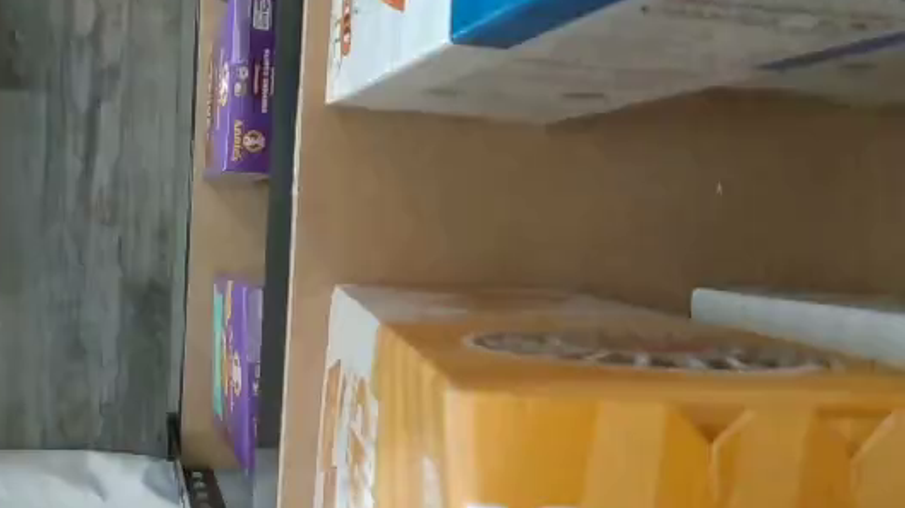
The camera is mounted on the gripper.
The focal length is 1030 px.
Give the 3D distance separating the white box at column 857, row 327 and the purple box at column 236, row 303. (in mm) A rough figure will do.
597mm or so.
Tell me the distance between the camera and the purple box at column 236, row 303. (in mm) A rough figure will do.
813mm from the camera.
